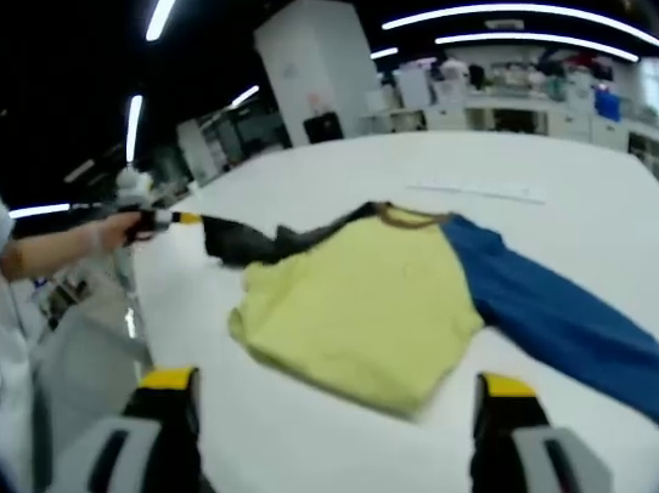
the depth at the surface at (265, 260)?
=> Maybe 427 millimetres.
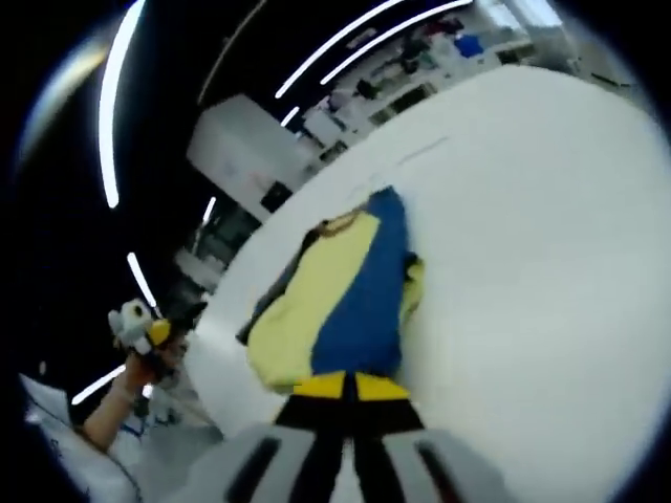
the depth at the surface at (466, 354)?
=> Maybe 128 millimetres.
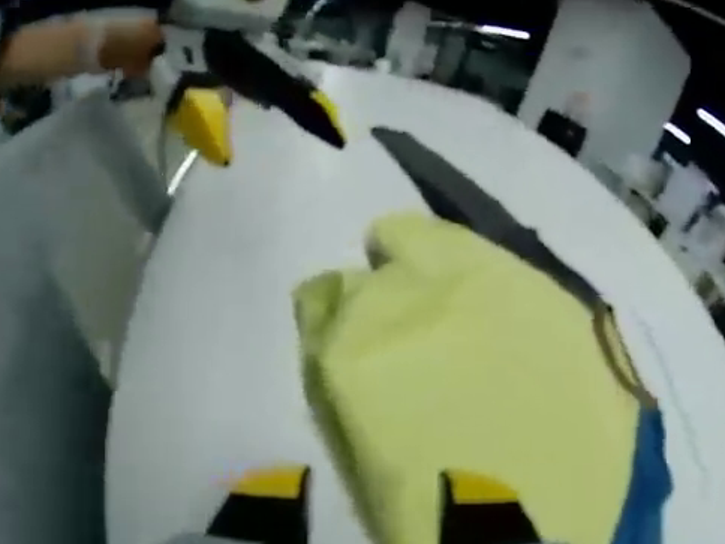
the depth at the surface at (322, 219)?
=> Maybe 299 millimetres.
